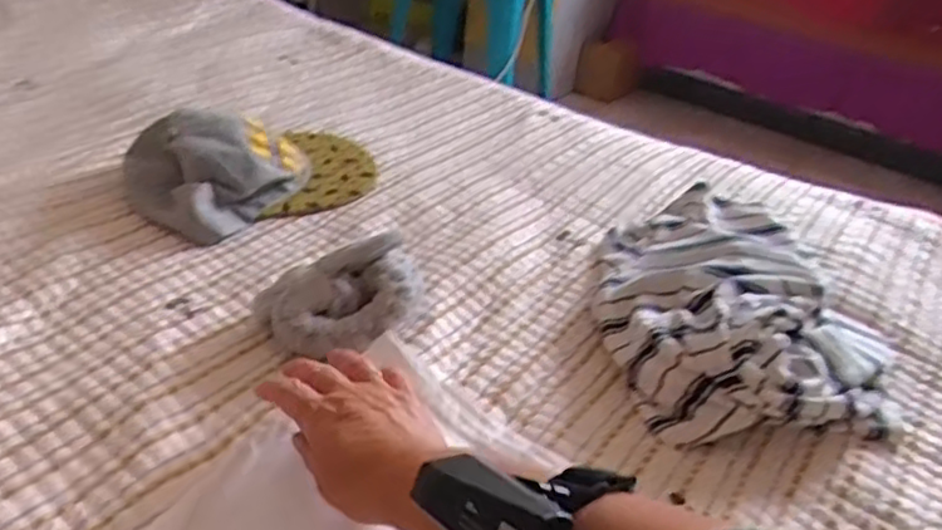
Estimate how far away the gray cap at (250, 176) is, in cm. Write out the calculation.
Endpoints: (132, 142), (369, 190)
True size ≈ 24.4 cm
Size in the image = √((369 − 132)² + (190 − 142)²) = 242 px
Focal length ≈ 790 px
Distance from the camera = focal length × true size / size in the image = 790 × 24.4 / 242 = 79.7 cm
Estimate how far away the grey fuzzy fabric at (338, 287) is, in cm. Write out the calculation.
Endpoints: (269, 333), (418, 270)
True size ≈ 12.1 cm
Size in the image = √((418 − 269)² + (333 − 270)²) = 162 px
Distance from the camera = focal length × true size / size in the image = 790 × 12.1 / 162 = 59.0 cm
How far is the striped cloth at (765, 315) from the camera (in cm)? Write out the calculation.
Endpoints: (603, 345), (887, 345)
True size ≈ 24.0 cm
Size in the image = 887 − 603 = 284 px
Distance from the camera = focal length × true size / size in the image = 790 × 24.0 / 284 = 66.8 cm
